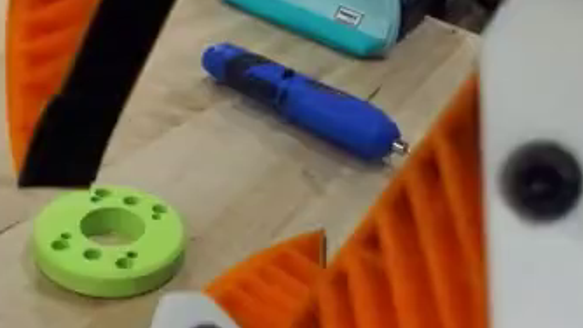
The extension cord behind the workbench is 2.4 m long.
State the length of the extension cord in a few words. 2.4 m
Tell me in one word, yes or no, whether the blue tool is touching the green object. No
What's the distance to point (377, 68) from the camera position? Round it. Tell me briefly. The photo places point (377, 68) at a depth of 73 centimeters.
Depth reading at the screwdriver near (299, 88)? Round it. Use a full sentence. The screwdriver near (299, 88) has a depth from the camera of 56 centimeters.
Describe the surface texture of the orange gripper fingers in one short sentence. The orange fingers have a ribbed surface with parallel ridges.
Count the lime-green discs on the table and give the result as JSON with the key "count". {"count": 1}
